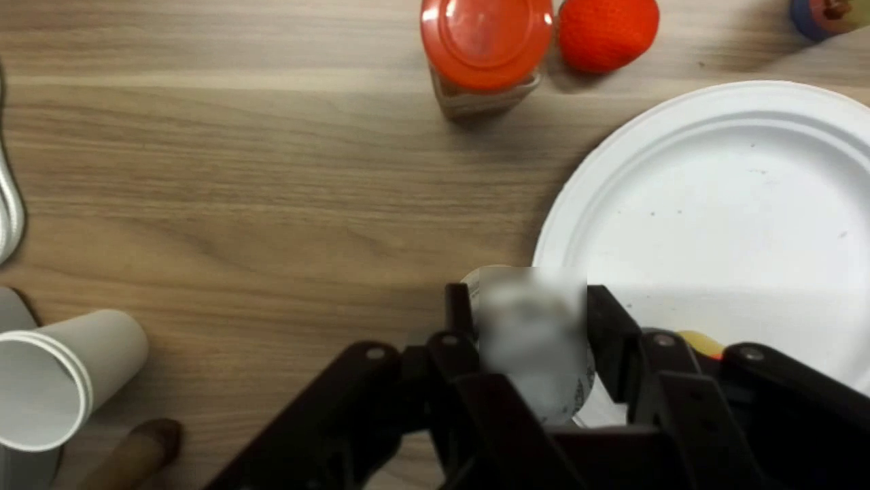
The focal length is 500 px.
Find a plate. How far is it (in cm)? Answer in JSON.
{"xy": [708, 218], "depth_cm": 27.4}
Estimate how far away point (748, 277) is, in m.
0.28
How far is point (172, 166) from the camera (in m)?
0.28
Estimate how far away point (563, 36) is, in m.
0.23
